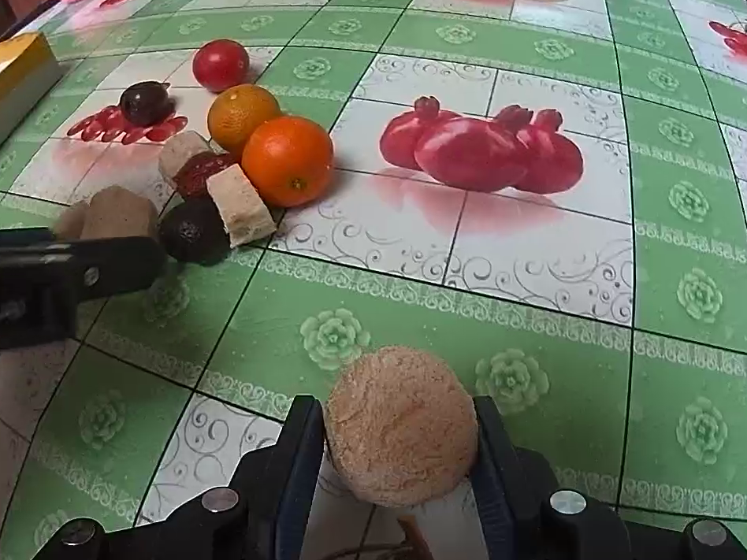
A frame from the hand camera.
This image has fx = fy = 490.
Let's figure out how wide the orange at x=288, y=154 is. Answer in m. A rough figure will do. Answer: I'd put it at 0.03m.
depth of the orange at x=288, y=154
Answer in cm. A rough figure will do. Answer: It's roughly 17cm from the lens.
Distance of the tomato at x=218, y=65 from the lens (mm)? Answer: The depth is 221mm.
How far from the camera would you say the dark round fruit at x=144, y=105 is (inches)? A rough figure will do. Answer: The dark round fruit at x=144, y=105 sits about 9in away.
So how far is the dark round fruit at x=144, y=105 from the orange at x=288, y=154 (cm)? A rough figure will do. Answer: Just about 12cm.
